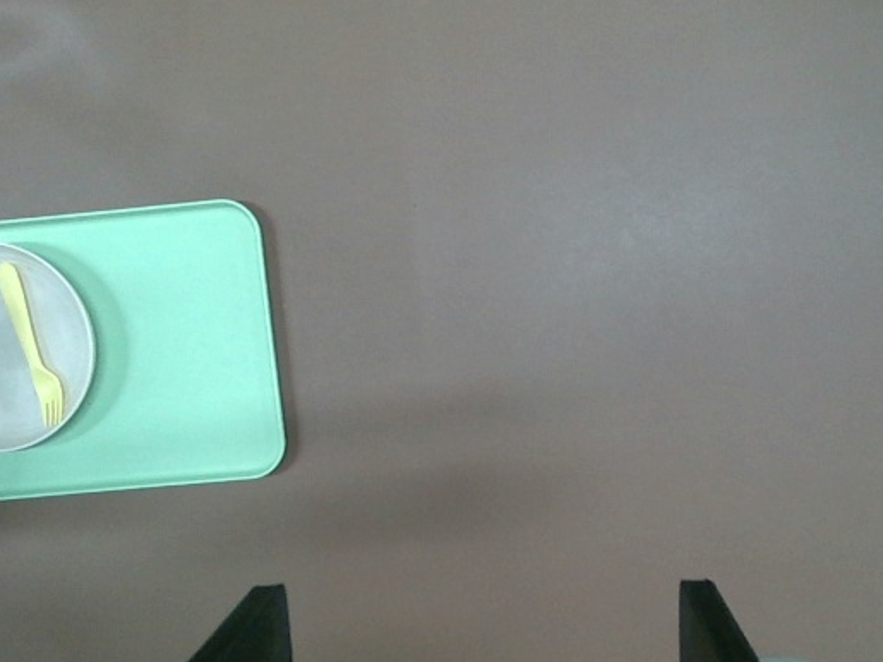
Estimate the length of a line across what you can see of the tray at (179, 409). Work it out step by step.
True size ≈ 26.5 cm
Edge pixels: (107, 212), (132, 487)
Apparent size = √((132 - 107)² + (487 - 212)²) = 276 px
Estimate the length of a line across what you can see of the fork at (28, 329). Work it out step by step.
True size ≈ 15.8 cm
Edge pixels: (6, 263), (59, 422)
Apparent size = √((59 - 6)² + (422 - 263)²) = 168 px
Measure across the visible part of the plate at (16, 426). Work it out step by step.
True size ≈ 18.1 cm
Edge pixels: (36, 254), (36, 443)
Apparent size = 443 - 254 = 189 px
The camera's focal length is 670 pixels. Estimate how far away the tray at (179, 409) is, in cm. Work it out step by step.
Distance from the camera = focal length · true size / apparent size = 670 · 26.5 / 276 = 64.3 cm
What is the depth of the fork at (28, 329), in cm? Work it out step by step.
Distance from the camera = focal length · true size / apparent size = 670 · 15.8 / 168 = 63.0 cm
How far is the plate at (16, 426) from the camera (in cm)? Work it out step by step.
Distance from the camera = focal length · true size / apparent size = 670 · 18.1 / 189 = 64.2 cm
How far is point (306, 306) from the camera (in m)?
0.628
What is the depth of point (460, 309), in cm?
62.5
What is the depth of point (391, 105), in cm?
61.1
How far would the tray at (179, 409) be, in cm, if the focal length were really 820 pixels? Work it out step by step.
Distance from the camera = focal length · true size / apparent size = 820 · 26.5 / 276 = 78.7 cm
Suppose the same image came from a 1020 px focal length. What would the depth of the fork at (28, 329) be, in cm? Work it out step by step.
Distance from the camera = focal length · true size / apparent size = 1020 · 15.8 / 168 = 95.9 cm
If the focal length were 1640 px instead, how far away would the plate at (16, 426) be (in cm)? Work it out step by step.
Distance from the camera = focal length · true size / apparent size = 1640 · 18.1 / 189 = 157.1 cm
